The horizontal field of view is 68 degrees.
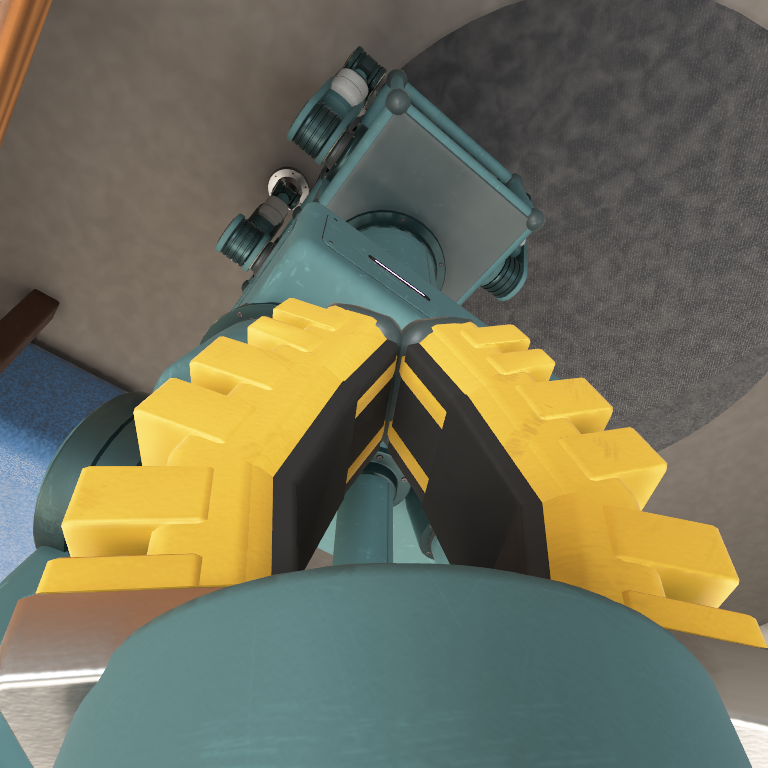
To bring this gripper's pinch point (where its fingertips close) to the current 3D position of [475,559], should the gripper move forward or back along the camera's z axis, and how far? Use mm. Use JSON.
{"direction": "back", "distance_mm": 24}

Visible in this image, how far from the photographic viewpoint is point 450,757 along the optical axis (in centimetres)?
3.5

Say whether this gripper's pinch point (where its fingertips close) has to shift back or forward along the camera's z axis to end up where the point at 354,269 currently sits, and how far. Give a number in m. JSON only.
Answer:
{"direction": "forward", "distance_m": 0.327}

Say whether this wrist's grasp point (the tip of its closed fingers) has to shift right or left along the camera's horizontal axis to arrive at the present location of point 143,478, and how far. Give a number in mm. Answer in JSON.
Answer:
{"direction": "left", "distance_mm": 31}

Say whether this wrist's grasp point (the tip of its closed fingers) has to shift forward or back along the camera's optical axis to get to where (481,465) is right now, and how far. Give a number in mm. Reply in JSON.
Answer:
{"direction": "back", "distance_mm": 28}

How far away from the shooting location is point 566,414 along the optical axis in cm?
9.3

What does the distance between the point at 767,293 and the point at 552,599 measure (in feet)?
5.736

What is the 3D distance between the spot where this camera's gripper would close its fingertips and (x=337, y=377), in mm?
24

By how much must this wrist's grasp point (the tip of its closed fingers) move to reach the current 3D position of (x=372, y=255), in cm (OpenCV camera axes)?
(-1.1, -11.3, 36.8)

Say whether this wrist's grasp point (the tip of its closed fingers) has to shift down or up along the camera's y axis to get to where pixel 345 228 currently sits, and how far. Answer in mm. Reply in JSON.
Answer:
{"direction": "up", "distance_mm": 136}

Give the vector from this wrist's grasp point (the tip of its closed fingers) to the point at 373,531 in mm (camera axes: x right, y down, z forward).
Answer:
(-11, 122, 366)

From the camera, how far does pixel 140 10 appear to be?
112.1 centimetres

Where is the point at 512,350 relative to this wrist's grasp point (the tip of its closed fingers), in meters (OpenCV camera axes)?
(0.024, -0.010, -0.006)

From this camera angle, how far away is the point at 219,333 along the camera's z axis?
435 mm

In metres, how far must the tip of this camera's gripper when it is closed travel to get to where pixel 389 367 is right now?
0.011

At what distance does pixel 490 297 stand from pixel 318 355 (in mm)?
1436

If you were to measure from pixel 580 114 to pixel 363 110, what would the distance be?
0.465 metres

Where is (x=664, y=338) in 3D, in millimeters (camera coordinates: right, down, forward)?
(766, -124, 1557)

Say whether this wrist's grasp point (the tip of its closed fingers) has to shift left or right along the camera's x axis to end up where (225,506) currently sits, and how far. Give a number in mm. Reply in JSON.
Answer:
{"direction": "left", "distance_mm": 21}

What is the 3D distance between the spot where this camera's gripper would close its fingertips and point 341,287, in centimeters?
33.5
